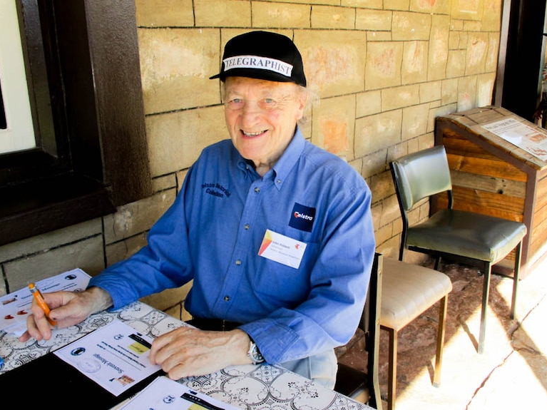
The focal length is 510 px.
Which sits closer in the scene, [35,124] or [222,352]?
[222,352]

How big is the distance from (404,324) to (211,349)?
4.05ft

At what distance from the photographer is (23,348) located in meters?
1.21

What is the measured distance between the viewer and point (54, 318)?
4.15ft

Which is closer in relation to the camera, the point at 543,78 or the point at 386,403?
the point at 386,403

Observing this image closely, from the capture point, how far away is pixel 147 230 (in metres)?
1.99

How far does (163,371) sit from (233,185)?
647mm

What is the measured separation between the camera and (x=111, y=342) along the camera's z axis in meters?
1.22

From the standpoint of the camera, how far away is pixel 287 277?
1.44m

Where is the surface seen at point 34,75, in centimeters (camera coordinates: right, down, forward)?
(-76, -42, 164)

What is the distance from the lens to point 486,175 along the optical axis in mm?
3568

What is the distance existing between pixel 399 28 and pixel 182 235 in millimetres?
2297

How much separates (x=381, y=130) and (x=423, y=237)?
0.79 metres

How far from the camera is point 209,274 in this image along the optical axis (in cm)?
158

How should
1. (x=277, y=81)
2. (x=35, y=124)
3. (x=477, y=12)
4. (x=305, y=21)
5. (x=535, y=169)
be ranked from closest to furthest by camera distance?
(x=277, y=81), (x=35, y=124), (x=305, y=21), (x=535, y=169), (x=477, y=12)

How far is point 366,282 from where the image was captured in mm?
1349

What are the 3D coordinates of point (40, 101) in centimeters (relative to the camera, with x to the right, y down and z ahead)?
(-76, -34, 167)

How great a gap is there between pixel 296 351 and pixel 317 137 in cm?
172

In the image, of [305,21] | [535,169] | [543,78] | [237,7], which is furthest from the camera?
[543,78]

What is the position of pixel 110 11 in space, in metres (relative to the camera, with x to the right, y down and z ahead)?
(-0.51, -0.61, 1.60)

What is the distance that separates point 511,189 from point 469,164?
13.7 inches

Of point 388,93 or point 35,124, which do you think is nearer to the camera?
point 35,124

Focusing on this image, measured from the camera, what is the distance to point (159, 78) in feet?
6.17
